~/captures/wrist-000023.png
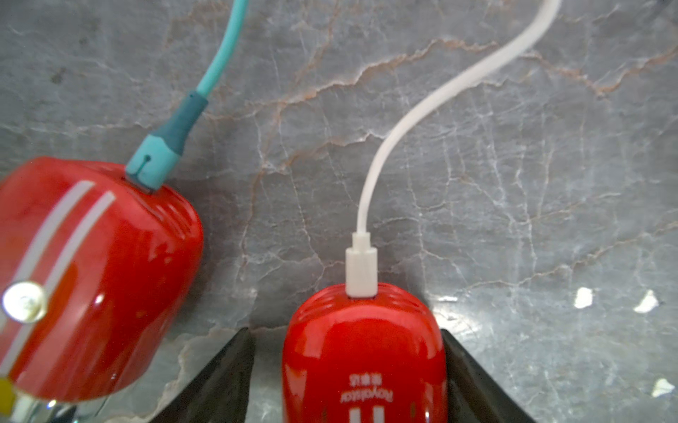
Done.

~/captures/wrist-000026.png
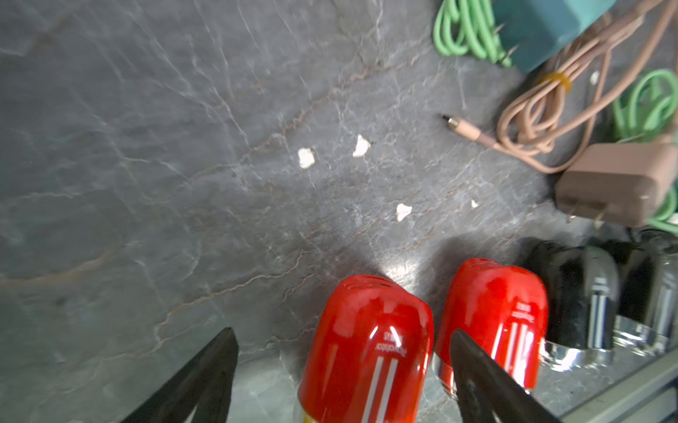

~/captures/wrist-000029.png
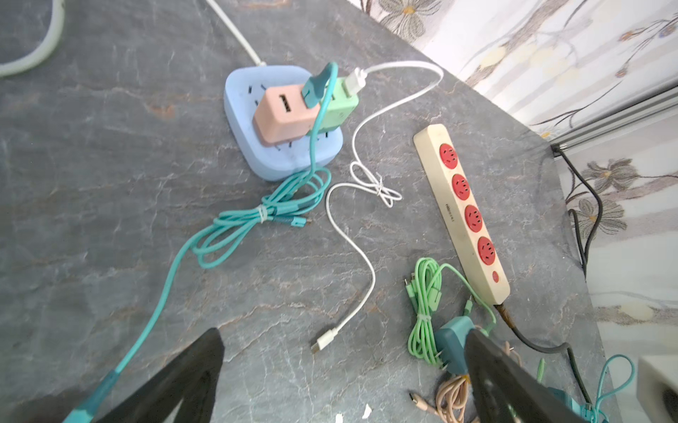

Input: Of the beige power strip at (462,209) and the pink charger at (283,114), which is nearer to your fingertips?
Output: the pink charger
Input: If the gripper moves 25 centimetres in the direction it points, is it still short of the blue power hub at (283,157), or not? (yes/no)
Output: no
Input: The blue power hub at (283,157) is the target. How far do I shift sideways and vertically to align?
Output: left 5.3 centimetres, then up 3.3 centimetres
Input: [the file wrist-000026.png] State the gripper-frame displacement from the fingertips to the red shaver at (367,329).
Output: right 0.9 centimetres, then up 0.6 centimetres, then forward 0.1 centimetres
